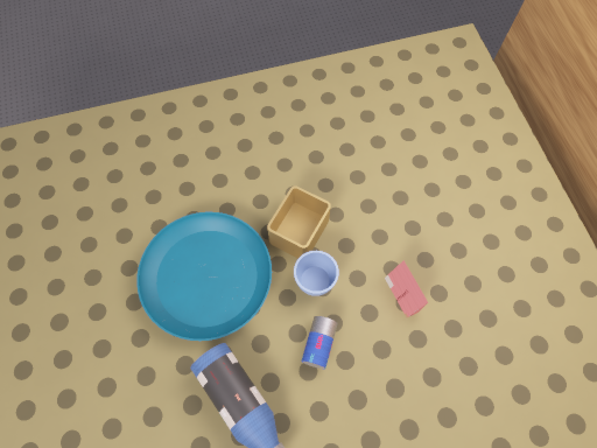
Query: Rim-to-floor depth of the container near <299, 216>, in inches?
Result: 2
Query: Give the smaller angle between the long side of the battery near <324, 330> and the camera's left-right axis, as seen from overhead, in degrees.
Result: 73
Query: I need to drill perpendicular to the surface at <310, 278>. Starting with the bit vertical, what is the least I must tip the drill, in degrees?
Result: 0
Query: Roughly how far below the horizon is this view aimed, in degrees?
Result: 67
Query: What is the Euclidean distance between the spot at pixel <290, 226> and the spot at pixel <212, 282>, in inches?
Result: 5
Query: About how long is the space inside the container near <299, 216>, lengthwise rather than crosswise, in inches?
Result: 3
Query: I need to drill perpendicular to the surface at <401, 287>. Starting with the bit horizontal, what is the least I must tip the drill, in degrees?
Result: 20
